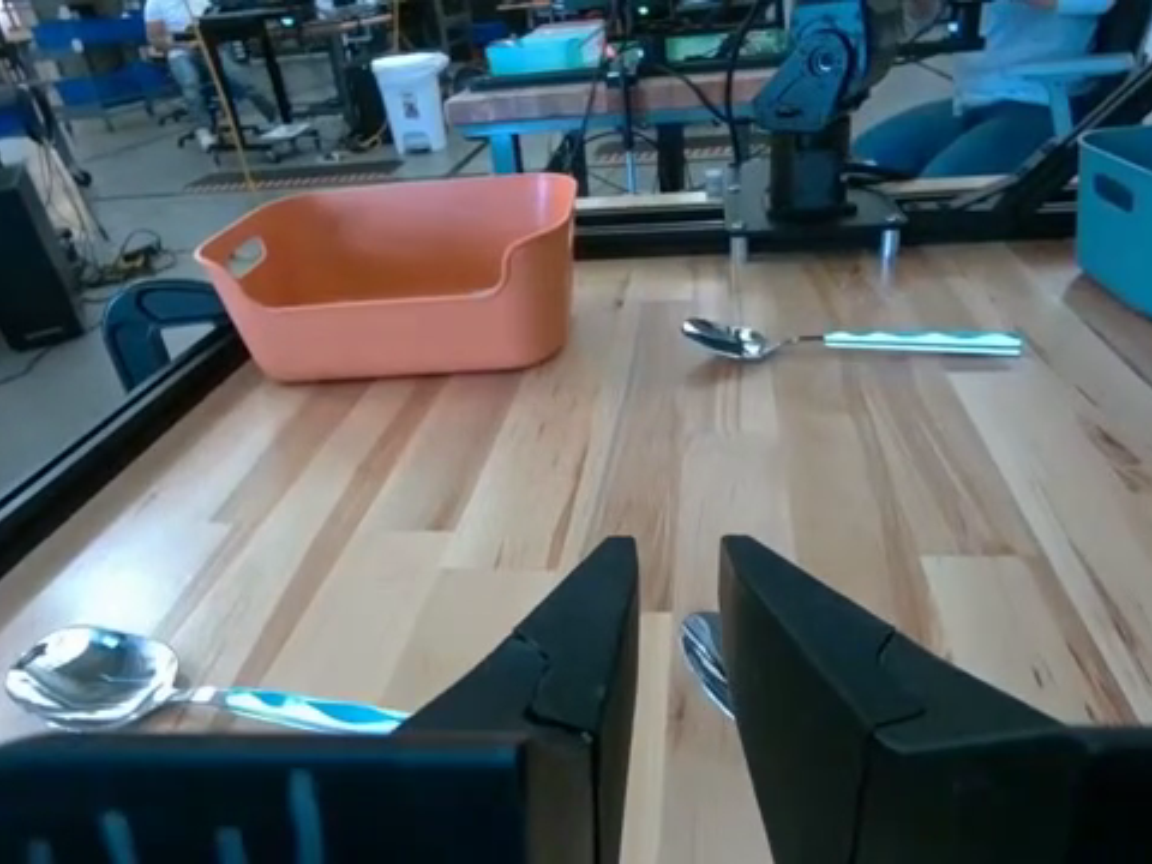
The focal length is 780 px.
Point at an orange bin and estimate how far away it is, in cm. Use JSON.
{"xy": [397, 277], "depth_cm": 53.3}
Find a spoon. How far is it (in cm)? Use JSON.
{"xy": [92, 680], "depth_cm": 24.5}
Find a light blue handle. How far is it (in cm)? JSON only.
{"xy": [315, 716], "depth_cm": 23.0}
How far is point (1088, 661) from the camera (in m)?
0.233
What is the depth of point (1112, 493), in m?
0.300
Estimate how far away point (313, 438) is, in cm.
39.4
